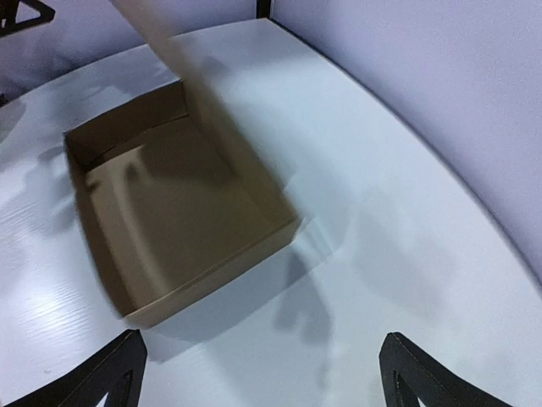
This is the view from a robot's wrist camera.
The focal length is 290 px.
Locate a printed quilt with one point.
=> No printed quilt in this image
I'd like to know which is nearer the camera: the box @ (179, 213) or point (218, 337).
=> point (218, 337)
